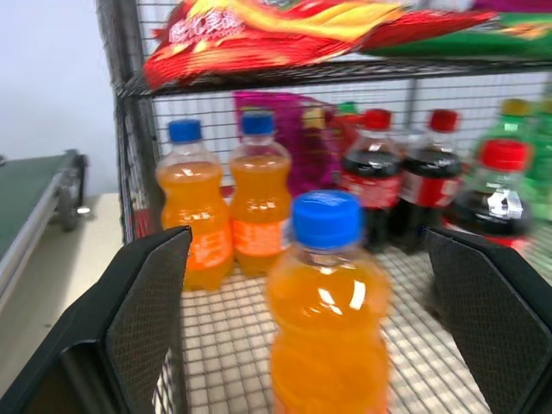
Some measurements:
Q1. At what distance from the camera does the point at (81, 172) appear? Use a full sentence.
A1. From the lens, the point at (81, 172) is about 511mm away.

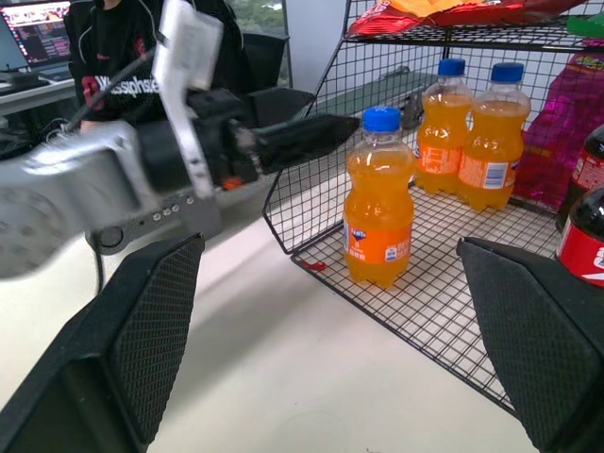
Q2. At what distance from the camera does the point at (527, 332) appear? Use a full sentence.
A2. From the lens, the point at (527, 332) is about 71mm away.

